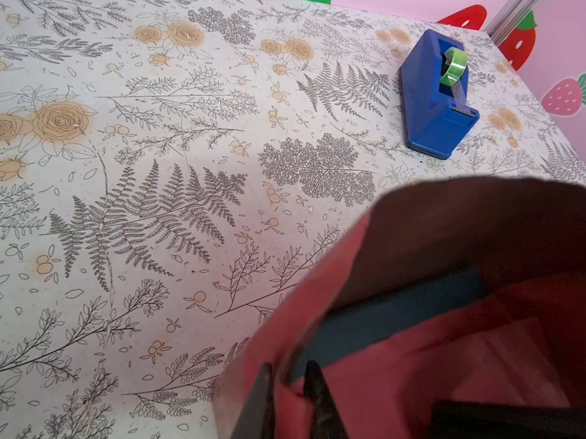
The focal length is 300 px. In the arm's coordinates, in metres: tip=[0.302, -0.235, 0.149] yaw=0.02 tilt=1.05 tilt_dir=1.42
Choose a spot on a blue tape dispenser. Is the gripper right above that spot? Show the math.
Blue tape dispenser: pixel (440, 118)
Where the gripper would land: (227, 396)
Gap right in the picture: about 0.208 m
Gap up in the picture: about 0.257 m
Picture right, in the arm's axes = (cos(yaw), sin(yaw)) = (cos(0.02), sin(0.02)) = (1.000, 0.020)
Picture up, in the arm's axes = (-sin(yaw), cos(yaw)) = (-0.020, 1.000)
Move = gap right * picture right + gap up * picture up = 0.208 * (1.000, 0.020) + 0.257 * (-0.020, 1.000) = (0.203, 0.261) m
New position = tip + move = (0.302, -0.235) + (0.203, 0.261) = (0.505, 0.026) m
Length of the move = sqrt(0.203^2 + 0.261^2) = 0.331 m
Lined up (within 0.02 m)? 0.331 >= 0.02, so no
